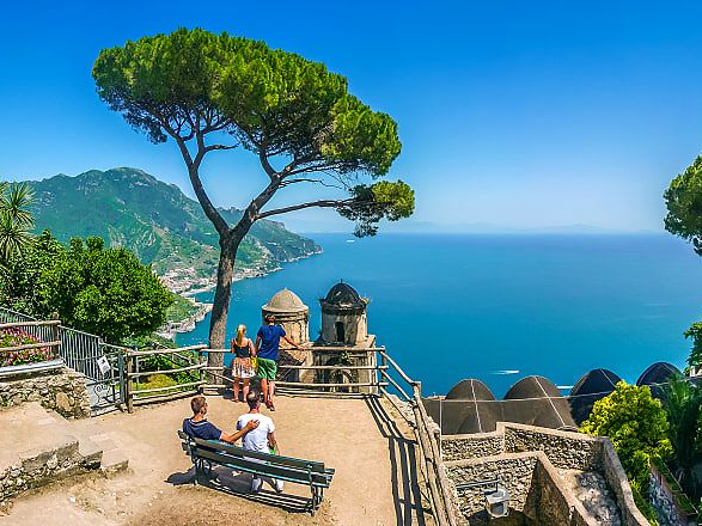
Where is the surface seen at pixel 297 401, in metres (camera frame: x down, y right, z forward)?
(2.93, -1.15, 11.43)

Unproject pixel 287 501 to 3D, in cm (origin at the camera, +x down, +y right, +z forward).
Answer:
(316, -85, 712)

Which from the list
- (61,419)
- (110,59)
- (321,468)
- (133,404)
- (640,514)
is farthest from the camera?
(110,59)

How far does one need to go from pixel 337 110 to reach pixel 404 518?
578 inches

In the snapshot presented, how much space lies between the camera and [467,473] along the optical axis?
510 inches

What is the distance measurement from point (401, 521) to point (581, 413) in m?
16.2

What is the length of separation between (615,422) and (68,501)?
14567 millimetres

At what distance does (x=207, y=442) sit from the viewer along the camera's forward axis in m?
7.22

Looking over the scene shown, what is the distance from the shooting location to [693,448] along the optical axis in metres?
17.1

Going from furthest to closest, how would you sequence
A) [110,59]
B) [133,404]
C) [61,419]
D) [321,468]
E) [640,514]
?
1. [110,59]
2. [640,514]
3. [133,404]
4. [61,419]
5. [321,468]

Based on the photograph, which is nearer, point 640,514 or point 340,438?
point 340,438

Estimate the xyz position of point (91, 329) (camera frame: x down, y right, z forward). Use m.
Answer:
(2.05, -8.04, 16.19)

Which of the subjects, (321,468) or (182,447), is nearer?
(321,468)

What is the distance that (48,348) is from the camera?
9612 millimetres

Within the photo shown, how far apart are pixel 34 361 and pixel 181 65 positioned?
460 inches

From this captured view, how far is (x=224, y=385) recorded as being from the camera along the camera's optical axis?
1225 cm

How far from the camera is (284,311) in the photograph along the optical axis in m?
20.8

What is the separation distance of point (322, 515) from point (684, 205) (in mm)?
18653

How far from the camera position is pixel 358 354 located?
73.6ft

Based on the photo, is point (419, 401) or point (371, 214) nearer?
point (419, 401)

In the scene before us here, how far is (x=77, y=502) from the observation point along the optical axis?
6.60m

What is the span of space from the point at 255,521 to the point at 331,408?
14.7 feet

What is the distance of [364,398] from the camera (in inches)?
459
